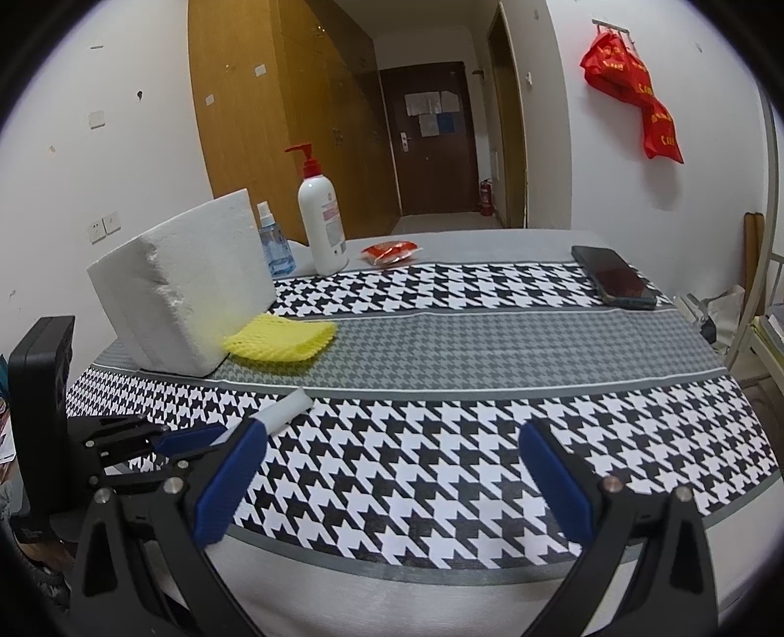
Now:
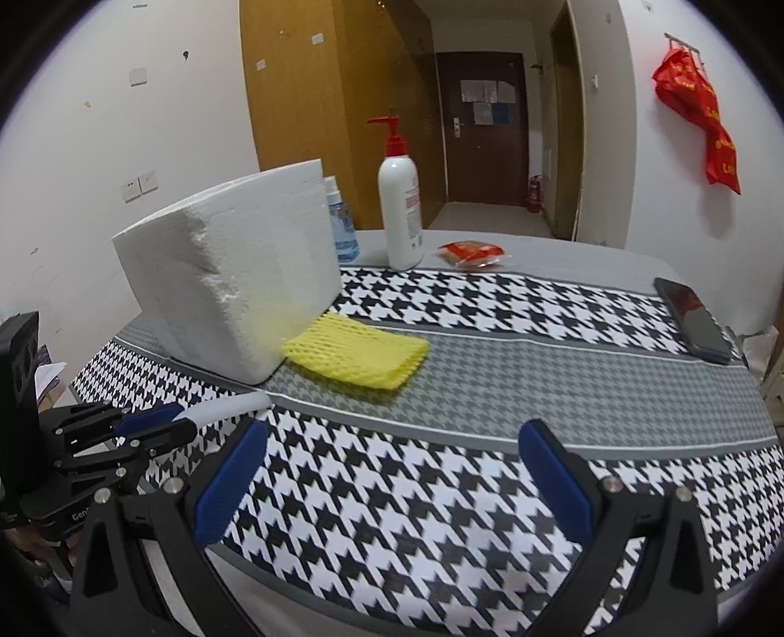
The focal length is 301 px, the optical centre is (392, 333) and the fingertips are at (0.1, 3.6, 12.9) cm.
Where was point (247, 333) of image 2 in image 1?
[193, 331]
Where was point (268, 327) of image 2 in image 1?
[210, 326]
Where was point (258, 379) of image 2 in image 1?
[206, 371]
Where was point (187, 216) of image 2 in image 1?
[142, 242]
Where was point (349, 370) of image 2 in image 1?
[270, 350]
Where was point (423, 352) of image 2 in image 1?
[331, 332]
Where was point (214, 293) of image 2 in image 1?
[165, 300]
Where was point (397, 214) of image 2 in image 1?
[316, 226]
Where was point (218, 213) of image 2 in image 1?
[165, 238]
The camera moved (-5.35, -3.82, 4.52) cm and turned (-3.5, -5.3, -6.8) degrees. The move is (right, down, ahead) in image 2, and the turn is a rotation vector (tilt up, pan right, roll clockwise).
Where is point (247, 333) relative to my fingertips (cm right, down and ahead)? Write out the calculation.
In image 1: (193, 331)
Lens distortion: too large to triangulate
Estimated depth: about 20.8 cm
Right of the camera: about -10.9 cm
Down from the camera: about 0.0 cm
From the fingertips = (right, down, depth) - fingertips = (-10.9, 0.0, 20.8) - (0.1, 3.6, 12.9) = (-11.0, -3.6, 7.9) cm
Between the fingers? no
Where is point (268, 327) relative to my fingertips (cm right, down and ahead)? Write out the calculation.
In image 1: (210, 326)
Lens distortion: too large to triangulate
Estimated depth: about 23.1 cm
Right of the camera: about -10.1 cm
Down from the camera: about -0.5 cm
From the fingertips = (right, down, depth) - fingertips = (-10.1, -0.5, 23.1) - (0.1, 3.6, 12.9) = (-10.2, -4.1, 10.2) cm
Between the fingers? no
